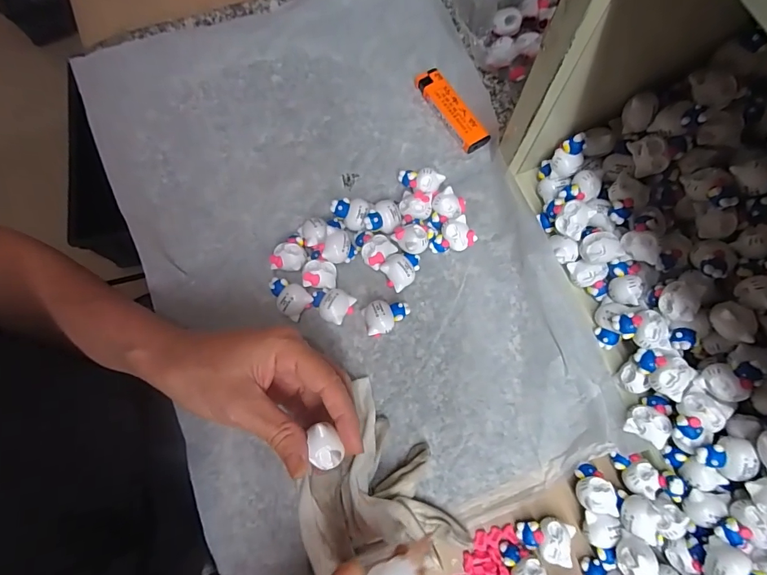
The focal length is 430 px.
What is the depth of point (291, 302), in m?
0.319
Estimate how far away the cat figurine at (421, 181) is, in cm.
34.7
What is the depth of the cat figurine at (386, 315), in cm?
32.4
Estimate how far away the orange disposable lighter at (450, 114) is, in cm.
36.9
